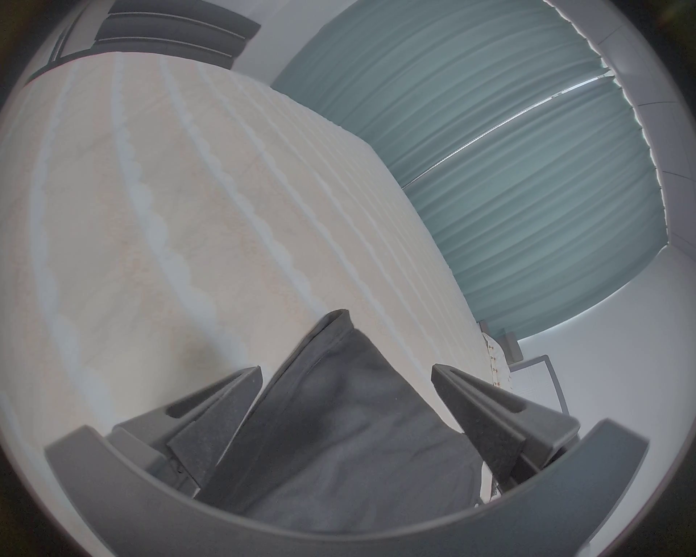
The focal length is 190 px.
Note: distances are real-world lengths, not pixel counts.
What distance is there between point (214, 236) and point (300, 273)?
3.08 inches

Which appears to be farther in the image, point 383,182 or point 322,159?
point 383,182

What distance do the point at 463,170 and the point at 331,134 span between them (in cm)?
108.5

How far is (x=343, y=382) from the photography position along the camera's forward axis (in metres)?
0.141

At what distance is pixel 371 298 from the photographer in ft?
0.788

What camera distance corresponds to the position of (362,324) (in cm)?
20.4

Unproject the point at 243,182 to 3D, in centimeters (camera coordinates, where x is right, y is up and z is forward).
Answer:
(-10.3, 9.4, 15.7)

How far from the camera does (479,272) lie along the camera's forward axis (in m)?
1.322

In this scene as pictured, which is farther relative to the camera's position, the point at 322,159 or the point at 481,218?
the point at 481,218

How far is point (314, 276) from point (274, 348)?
80mm

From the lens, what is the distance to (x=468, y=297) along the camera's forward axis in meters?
1.446

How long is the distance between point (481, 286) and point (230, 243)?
5.628ft

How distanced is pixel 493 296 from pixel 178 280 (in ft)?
6.041

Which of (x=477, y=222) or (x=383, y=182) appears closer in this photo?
(x=383, y=182)

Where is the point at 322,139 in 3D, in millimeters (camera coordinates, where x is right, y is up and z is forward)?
(-63, 343, 399)

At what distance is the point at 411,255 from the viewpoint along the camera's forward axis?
475 millimetres

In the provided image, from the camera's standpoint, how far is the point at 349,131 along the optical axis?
1268 mm

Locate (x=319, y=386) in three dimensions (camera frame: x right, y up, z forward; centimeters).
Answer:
(-2.1, -7.9, 12.6)

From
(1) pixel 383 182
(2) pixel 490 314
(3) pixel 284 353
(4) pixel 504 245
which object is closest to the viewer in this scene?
(3) pixel 284 353

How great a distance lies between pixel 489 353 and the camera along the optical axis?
105.4 centimetres

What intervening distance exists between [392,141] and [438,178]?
1.418ft

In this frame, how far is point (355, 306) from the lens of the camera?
207mm

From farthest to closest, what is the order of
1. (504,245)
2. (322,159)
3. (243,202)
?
(504,245) → (322,159) → (243,202)
